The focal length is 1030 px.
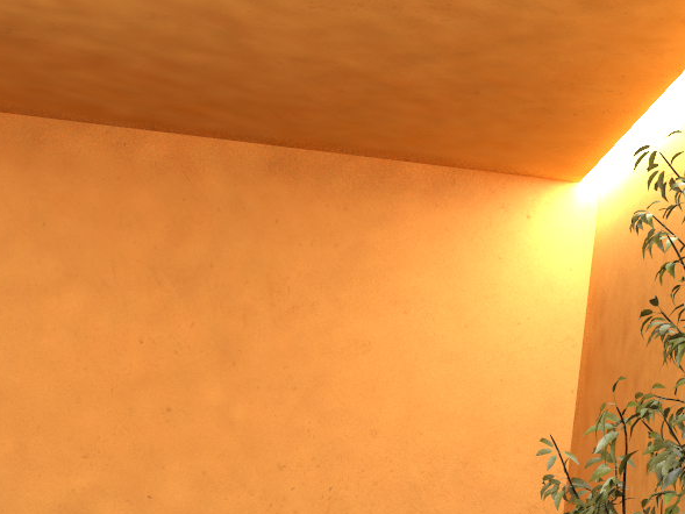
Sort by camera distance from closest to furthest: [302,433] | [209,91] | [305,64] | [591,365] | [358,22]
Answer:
[358,22] → [305,64] → [209,91] → [591,365] → [302,433]

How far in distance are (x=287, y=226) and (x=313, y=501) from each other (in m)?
1.65

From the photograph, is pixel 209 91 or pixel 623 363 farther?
pixel 209 91

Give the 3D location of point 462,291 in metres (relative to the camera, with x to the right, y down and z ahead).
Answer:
(0.72, 0.21, 6.15)

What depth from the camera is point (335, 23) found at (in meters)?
4.02

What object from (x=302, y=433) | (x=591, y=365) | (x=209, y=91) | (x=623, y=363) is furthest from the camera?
(x=302, y=433)

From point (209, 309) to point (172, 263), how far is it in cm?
36

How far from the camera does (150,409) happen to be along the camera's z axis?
616 cm

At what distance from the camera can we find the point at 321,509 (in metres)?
6.03

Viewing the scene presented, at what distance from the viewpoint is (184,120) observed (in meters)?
5.97

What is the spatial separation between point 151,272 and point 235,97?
1.44 metres

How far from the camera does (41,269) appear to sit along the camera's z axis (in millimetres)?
6294

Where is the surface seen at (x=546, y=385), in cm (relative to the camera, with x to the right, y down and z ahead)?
(121, 76, 606)

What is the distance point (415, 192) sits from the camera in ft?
20.5

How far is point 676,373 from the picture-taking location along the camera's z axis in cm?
395

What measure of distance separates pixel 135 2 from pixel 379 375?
2.81m

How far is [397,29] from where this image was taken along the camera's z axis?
3.99 metres

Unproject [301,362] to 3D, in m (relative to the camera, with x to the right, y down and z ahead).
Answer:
(-0.24, 0.63, 6.15)

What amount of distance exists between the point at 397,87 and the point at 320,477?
2480 millimetres

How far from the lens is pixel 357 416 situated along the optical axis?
6.09 meters

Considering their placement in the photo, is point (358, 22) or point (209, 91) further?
point (209, 91)

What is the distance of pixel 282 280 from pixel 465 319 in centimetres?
112

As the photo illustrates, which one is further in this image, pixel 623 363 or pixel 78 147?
pixel 78 147
